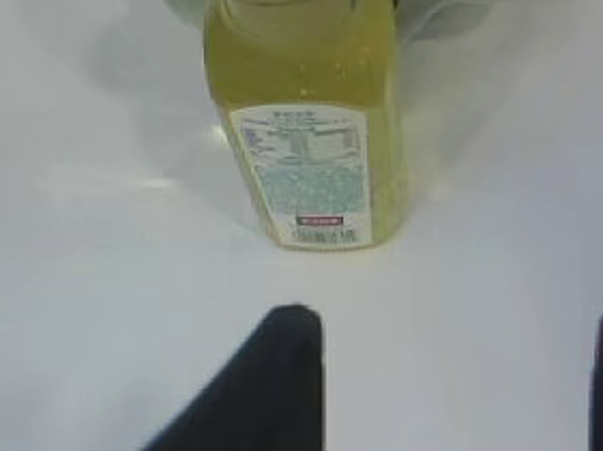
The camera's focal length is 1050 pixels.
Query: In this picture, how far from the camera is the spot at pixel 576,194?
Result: About 44.0 cm.
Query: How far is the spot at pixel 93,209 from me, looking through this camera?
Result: About 46.4 cm.
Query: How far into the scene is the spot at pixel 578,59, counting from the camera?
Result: About 46.6 cm.
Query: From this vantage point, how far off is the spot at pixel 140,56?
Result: About 49.3 cm.
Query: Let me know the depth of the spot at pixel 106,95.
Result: About 48.6 cm.
